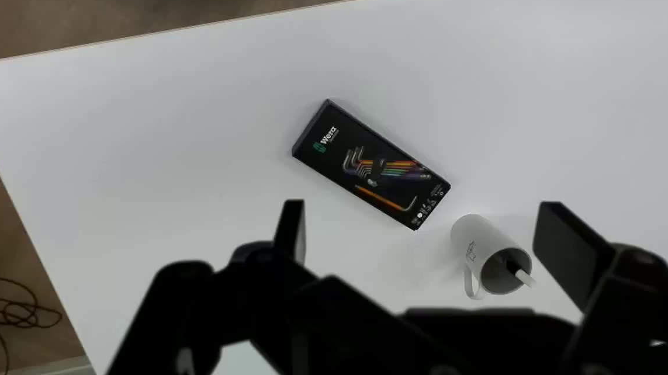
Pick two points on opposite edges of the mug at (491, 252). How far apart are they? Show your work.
Physical size: about 13.6 cm
Edge pixels: (481, 216), (503, 294)
Size in the image = sqrt((503 - 481)^2 + (294 - 216)^2) = 81 px
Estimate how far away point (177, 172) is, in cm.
64.3
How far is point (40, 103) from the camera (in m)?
0.583
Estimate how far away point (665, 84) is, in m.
0.727
